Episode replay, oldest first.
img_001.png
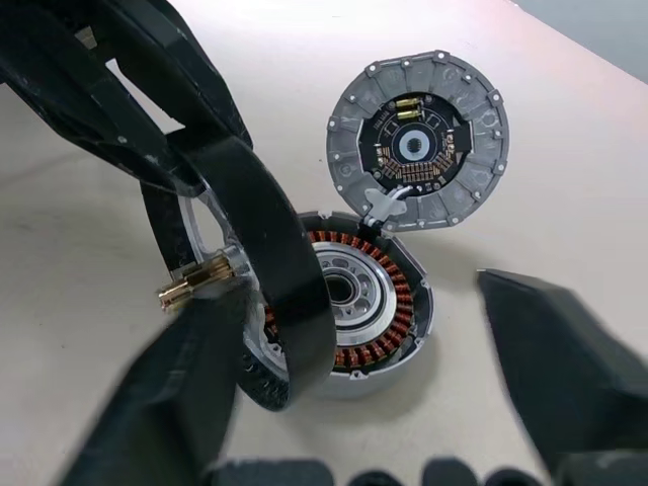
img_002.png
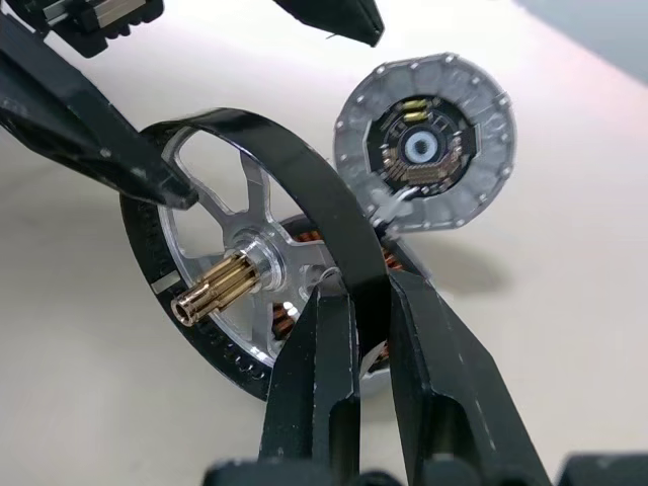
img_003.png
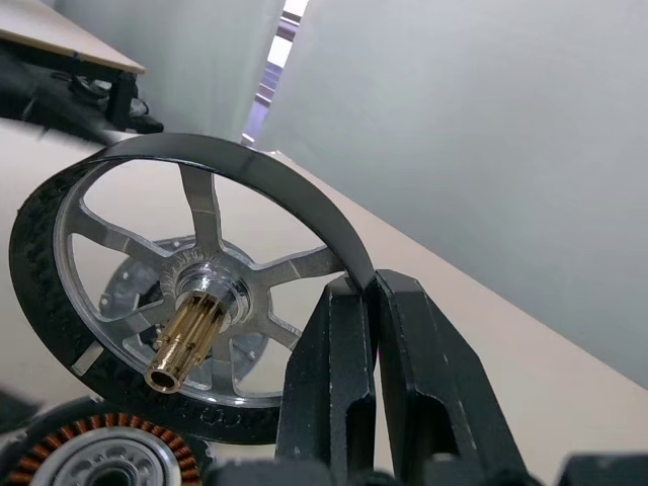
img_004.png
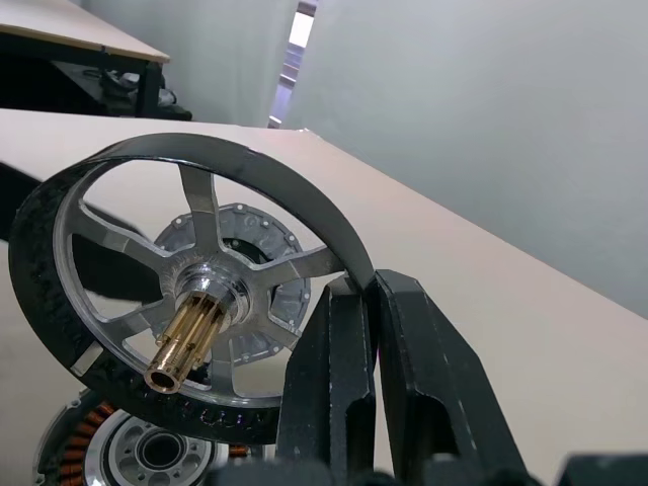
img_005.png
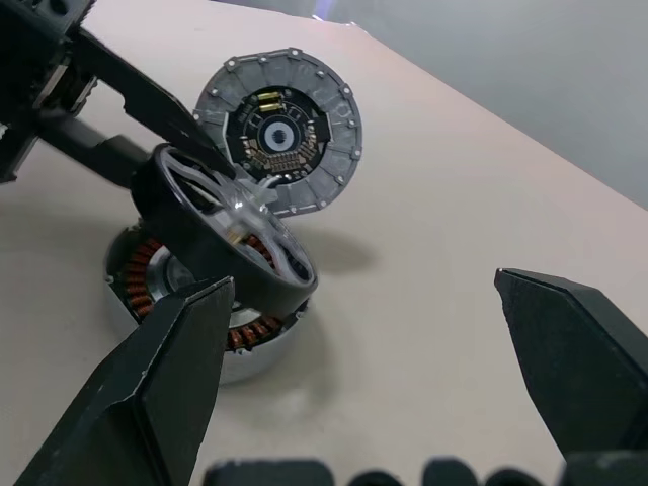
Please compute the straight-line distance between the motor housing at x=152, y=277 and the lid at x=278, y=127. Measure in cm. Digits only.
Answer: 10.2
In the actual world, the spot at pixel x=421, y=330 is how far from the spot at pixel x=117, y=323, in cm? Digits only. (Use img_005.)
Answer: 15.3
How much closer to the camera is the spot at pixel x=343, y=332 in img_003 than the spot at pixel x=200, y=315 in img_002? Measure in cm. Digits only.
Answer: 3.4
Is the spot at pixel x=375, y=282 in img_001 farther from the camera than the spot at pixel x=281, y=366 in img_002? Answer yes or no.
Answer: Yes.
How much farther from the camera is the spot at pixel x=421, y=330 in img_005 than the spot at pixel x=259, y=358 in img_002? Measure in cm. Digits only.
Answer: 7.0
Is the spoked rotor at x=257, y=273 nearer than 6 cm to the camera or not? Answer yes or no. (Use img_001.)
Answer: No.
